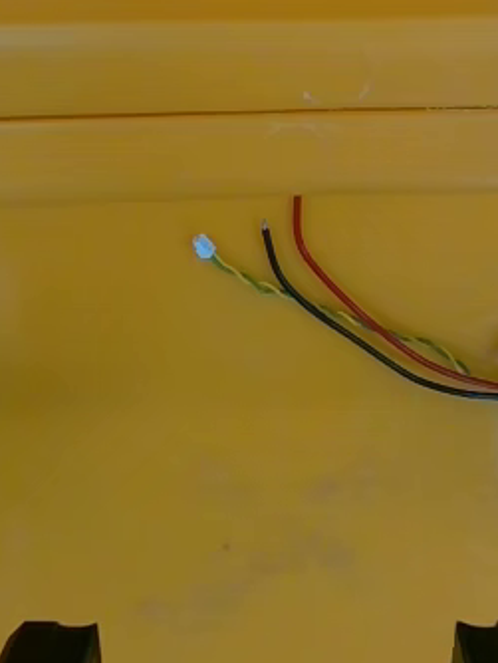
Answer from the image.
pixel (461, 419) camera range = 235 mm
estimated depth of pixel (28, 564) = 259 mm
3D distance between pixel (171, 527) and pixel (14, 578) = 55 mm
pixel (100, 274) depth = 212 mm
